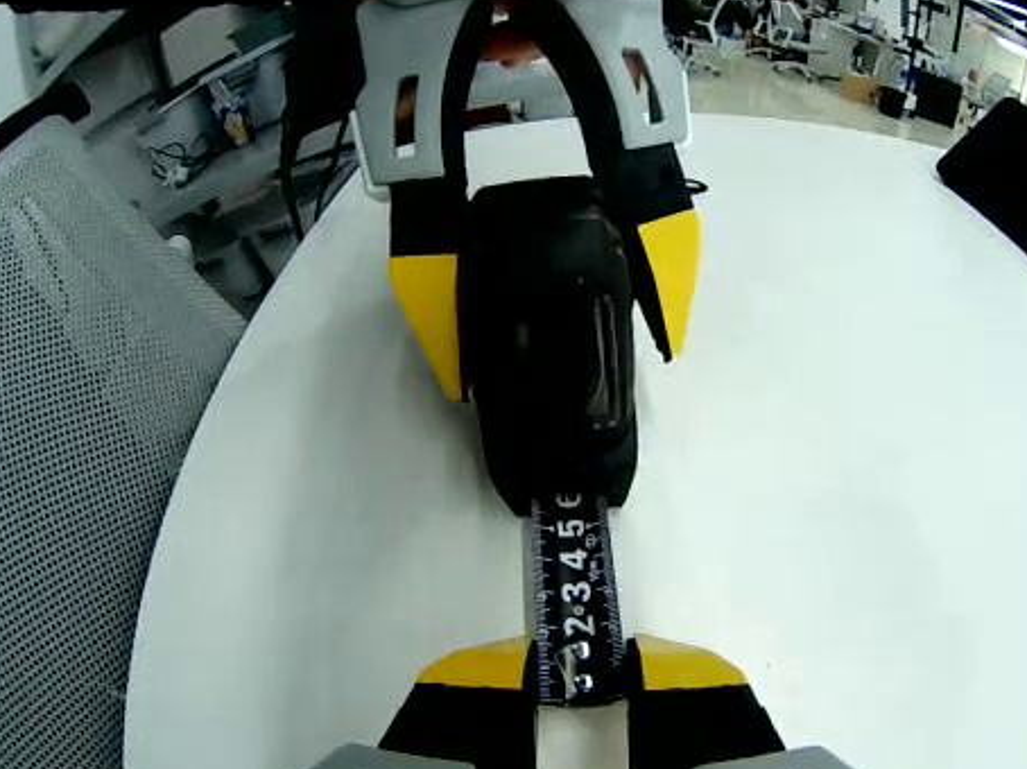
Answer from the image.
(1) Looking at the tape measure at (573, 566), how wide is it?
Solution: Looks like 2.2cm.
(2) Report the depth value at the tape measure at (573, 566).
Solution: Somewhere near 13.0cm.
